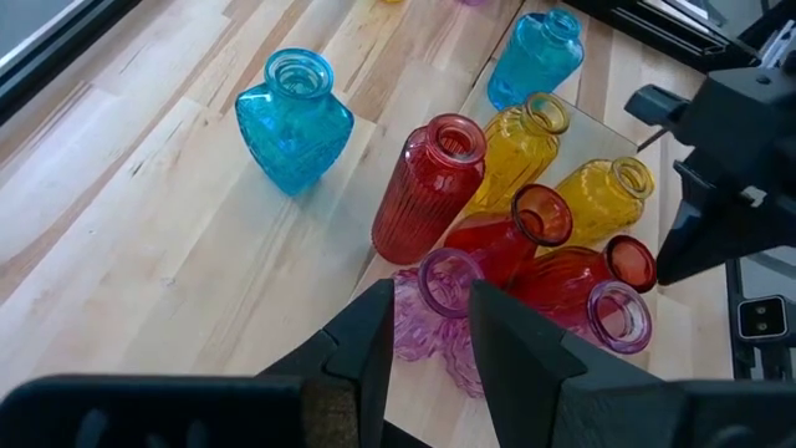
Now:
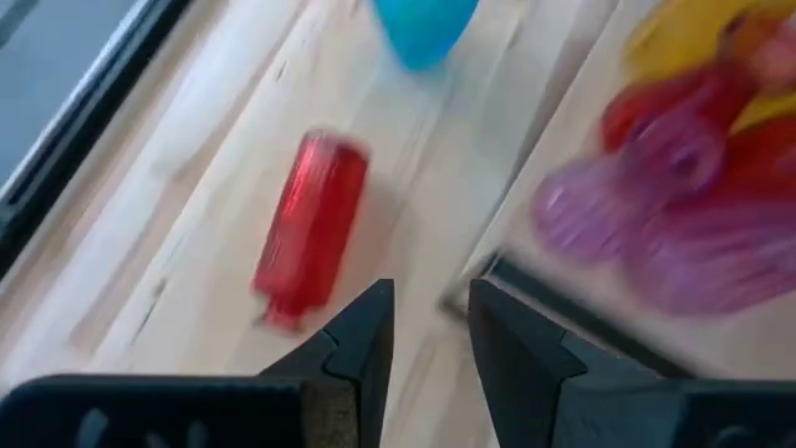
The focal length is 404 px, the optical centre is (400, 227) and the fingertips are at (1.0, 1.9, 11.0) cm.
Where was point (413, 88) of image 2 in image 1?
[276, 191]
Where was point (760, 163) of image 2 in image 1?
[553, 283]
